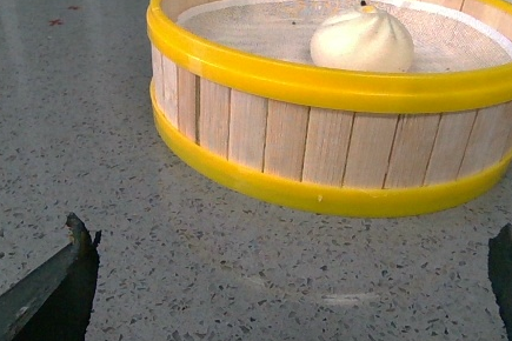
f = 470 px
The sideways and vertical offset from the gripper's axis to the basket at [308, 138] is 2 cm right and 2 cm down.
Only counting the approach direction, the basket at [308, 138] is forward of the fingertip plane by 9 cm.
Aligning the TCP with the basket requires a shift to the right.
